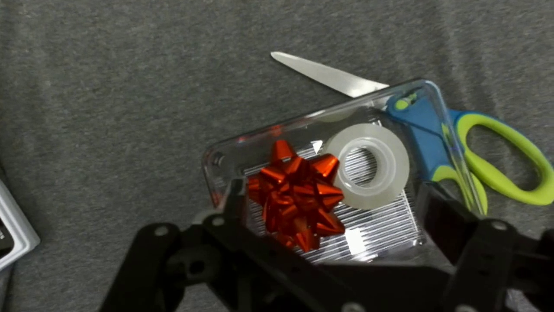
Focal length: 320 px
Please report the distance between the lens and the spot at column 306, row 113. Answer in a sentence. That's 21.3 cm.
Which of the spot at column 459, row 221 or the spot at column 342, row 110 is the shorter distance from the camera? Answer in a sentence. The spot at column 459, row 221 is closer.
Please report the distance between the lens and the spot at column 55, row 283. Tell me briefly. About 20.5 cm.
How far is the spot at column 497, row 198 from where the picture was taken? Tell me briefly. Somewhere near 21.9 cm.
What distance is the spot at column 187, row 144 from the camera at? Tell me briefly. Depth: 21.3 cm.
